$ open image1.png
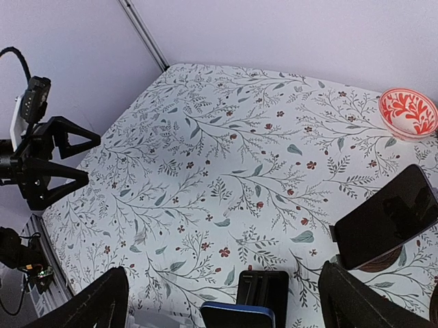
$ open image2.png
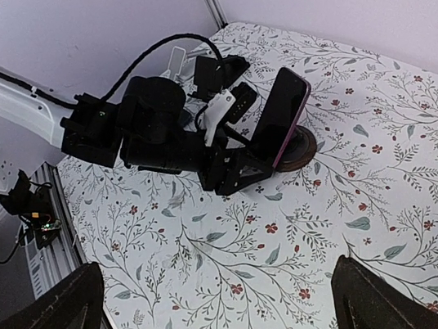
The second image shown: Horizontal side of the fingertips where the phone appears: right
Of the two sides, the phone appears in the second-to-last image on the right.
